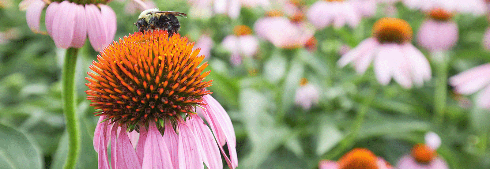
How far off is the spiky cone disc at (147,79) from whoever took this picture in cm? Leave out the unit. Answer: 10
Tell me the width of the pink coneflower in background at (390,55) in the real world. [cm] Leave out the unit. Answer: 6
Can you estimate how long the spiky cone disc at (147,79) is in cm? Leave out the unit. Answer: 4
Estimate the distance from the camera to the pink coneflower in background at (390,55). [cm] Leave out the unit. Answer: 26
